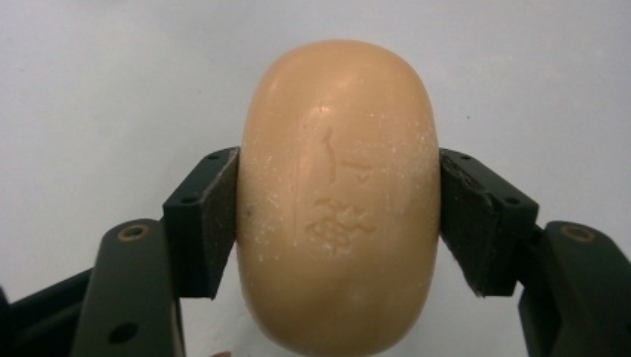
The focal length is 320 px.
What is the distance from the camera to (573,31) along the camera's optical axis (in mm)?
182

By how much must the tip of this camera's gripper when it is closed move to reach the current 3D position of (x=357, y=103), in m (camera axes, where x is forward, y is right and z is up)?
(-0.022, 0.006, 0.015)

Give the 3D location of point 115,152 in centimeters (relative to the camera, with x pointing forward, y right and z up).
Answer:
(17.1, -10.7, 1.4)

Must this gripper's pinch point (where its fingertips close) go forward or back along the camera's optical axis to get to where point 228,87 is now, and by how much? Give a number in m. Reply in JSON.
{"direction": "forward", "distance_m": 0.070}

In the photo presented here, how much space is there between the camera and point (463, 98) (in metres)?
0.175

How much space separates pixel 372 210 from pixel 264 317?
0.042 m

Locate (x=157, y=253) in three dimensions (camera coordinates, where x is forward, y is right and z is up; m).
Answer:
(0.065, -0.032, -0.015)

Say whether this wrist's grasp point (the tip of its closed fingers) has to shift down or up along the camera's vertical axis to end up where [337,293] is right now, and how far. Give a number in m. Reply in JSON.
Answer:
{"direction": "down", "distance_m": 0.034}

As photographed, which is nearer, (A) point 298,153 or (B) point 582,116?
(A) point 298,153

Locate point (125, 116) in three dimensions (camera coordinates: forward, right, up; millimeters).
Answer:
(175, -104, 34)

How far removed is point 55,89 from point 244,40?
0.109 meters

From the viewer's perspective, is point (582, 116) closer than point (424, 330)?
No

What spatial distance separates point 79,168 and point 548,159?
9.70 inches

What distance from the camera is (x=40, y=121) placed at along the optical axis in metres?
0.175

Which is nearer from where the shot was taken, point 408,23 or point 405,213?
point 405,213

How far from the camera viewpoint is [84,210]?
165 millimetres

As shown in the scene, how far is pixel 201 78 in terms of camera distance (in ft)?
0.589

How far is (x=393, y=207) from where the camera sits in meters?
0.083

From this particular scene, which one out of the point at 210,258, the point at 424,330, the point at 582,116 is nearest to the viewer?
the point at 210,258

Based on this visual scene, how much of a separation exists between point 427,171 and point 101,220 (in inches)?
6.31

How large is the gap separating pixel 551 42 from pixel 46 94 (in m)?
0.284

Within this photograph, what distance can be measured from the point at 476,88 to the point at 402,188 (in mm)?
125

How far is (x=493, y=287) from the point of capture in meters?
0.078

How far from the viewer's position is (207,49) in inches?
7.20

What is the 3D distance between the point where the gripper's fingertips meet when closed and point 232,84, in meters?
0.099

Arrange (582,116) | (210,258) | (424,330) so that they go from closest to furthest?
(210,258), (424,330), (582,116)

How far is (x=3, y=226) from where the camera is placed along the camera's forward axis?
6.44 inches
